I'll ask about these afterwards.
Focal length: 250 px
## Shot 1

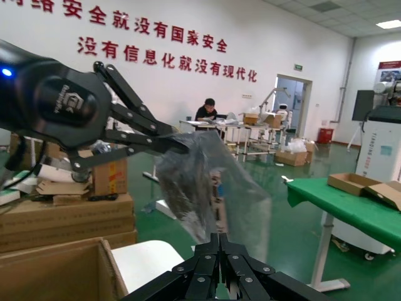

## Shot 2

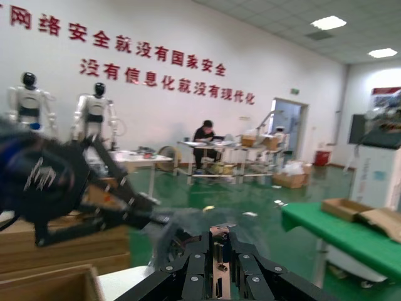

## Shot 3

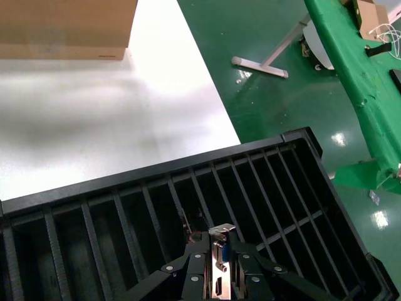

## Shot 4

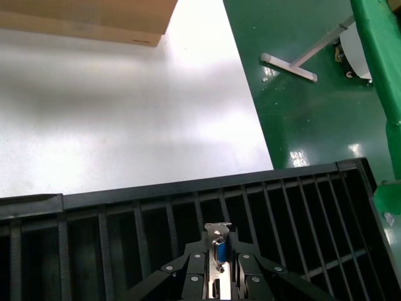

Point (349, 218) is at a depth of 1.5 ft.
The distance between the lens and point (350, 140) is 6.4 ft.
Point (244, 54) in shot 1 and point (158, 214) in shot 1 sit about 18.0 ft from each other.
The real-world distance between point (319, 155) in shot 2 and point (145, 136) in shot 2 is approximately 21.2 ft.
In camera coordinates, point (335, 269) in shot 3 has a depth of 1.4 ft.
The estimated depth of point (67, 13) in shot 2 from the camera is 14.7 ft.
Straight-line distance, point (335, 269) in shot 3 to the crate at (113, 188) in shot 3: 1.3 ft.
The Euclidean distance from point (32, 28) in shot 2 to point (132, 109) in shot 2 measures 7.3 ft.
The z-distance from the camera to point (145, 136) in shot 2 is 18.6 ft.
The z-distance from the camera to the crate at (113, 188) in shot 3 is 1.0 ft.
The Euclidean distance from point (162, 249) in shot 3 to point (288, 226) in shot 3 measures 0.7 ft.
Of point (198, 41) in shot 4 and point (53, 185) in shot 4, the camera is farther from point (198, 41) in shot 4.
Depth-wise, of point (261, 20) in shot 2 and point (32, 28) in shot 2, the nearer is point (32, 28) in shot 2.
